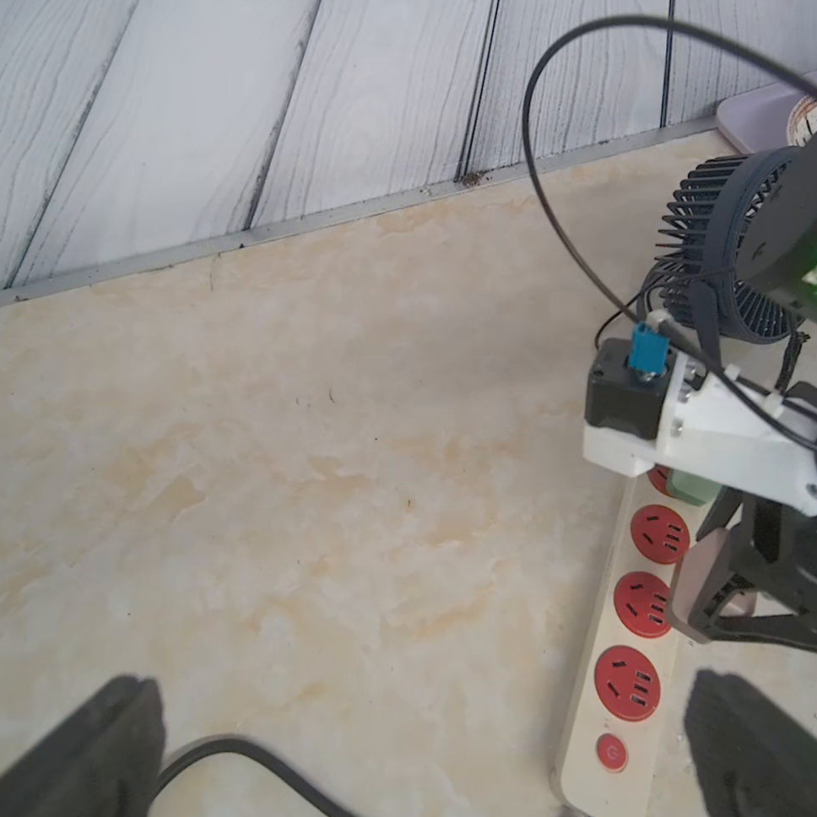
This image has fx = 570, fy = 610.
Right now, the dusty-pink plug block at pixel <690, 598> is 224 millimeters from the gripper tips.
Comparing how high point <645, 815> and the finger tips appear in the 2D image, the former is lower.
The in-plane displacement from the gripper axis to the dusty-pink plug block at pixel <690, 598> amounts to 134 millimeters right and 124 millimeters down.
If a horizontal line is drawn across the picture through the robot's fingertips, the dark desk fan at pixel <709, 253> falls above it.
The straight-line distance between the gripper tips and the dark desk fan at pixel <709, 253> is 373 millimeters.
